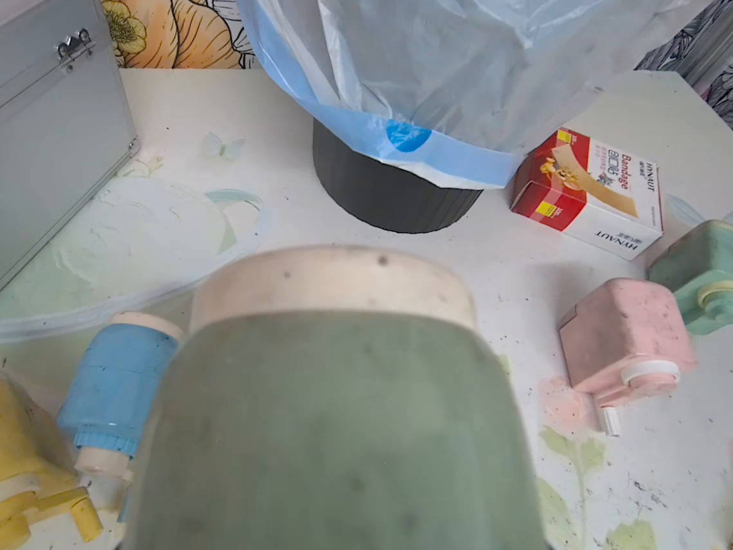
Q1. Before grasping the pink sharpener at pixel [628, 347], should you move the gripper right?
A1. Yes.

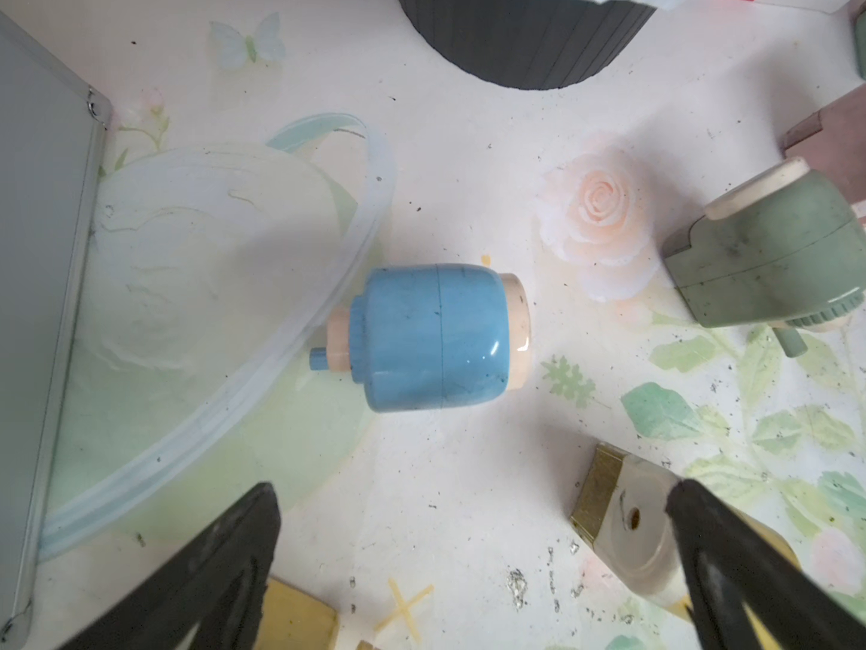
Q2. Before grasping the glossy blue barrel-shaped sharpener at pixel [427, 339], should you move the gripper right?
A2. No.

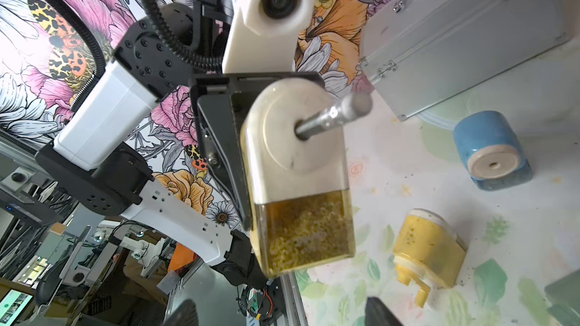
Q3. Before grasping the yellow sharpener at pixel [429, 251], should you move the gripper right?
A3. Yes.

